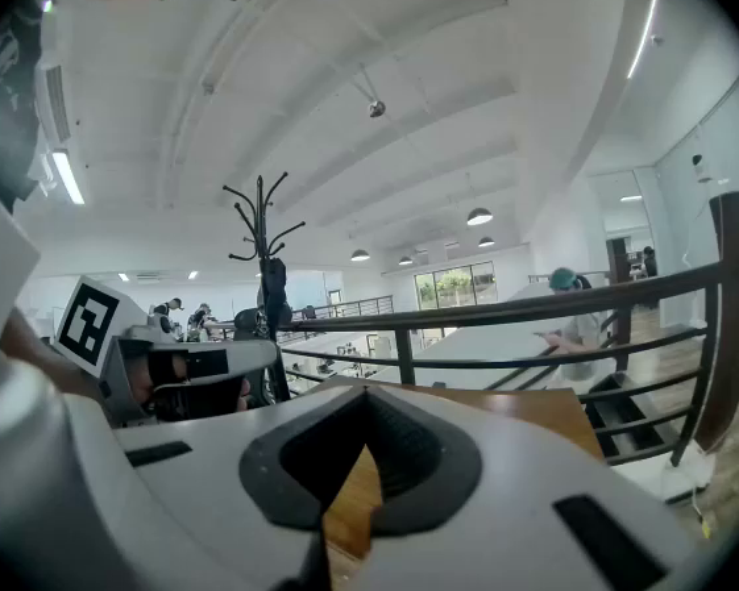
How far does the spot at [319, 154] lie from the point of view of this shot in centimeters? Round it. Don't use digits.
two hundred ninety-seven centimetres

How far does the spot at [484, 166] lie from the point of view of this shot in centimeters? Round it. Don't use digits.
three hundred twenty-eight centimetres

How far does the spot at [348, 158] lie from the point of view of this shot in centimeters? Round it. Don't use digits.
three hundred sixteen centimetres

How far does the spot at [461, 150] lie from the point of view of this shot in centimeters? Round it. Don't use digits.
three hundred centimetres

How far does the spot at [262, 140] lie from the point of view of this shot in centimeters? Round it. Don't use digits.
two hundred thirty-five centimetres

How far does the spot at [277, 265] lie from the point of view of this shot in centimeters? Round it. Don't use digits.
seventy-six centimetres

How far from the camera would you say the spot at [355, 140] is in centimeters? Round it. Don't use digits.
two hundred seventy-seven centimetres

